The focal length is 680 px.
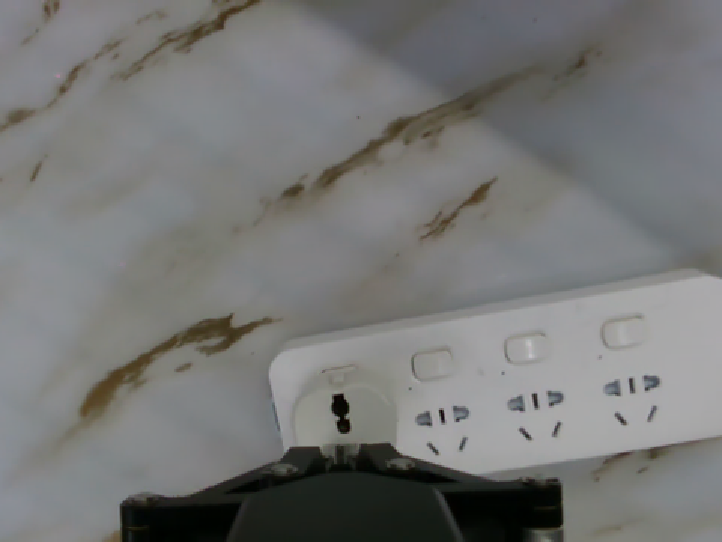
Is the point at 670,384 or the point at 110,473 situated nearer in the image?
the point at 670,384

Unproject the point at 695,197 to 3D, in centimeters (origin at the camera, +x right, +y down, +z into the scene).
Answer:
(15.7, -3.4, 32.3)

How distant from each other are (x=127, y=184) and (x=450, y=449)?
20.0cm

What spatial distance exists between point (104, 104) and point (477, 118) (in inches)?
7.03

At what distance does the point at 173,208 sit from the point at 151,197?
0.040 feet

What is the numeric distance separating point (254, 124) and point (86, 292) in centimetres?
11.9

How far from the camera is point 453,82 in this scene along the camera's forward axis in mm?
320

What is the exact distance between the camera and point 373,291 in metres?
0.33

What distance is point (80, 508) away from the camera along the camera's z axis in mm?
352

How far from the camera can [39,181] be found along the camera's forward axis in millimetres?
333

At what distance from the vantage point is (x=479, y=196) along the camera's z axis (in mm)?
326

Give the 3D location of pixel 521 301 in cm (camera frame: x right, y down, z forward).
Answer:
(7.3, 1.4, 31.1)

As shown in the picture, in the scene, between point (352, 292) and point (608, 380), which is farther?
point (352, 292)

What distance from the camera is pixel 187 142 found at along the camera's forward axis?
32.8 centimetres

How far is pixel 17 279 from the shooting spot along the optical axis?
0.34 m

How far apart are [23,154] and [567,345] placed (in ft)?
0.90

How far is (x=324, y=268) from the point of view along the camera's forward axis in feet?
1.09

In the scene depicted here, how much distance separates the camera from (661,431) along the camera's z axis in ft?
1.01

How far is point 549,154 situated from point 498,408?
12.1 cm

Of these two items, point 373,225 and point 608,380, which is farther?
point 373,225

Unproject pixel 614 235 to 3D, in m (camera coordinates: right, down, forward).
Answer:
(0.120, -0.017, 0.326)
